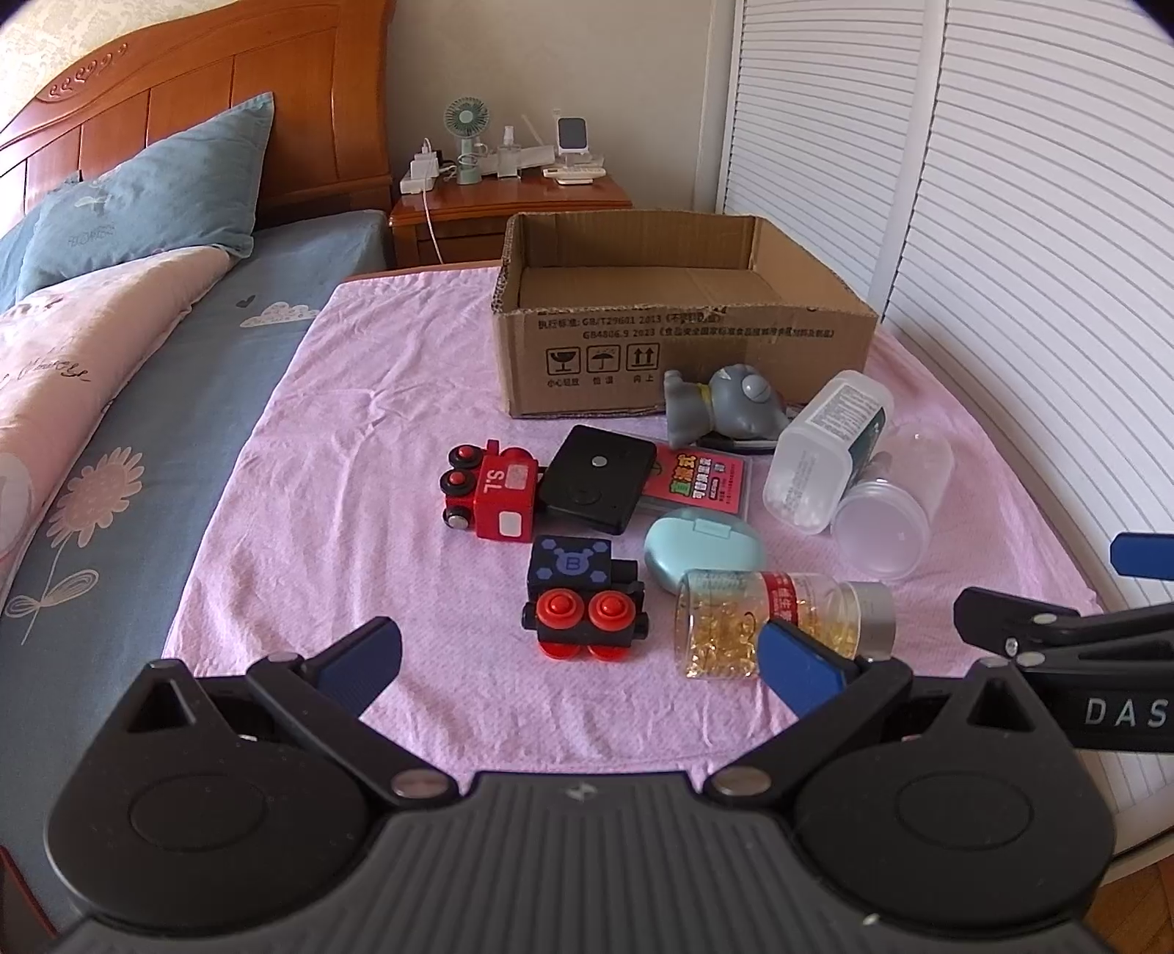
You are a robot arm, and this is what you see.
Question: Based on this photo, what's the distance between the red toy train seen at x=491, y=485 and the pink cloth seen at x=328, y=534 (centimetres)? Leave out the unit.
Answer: 10.1

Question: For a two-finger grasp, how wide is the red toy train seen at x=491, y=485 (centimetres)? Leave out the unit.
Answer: 4.9

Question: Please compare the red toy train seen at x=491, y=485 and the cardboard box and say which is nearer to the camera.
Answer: red toy train

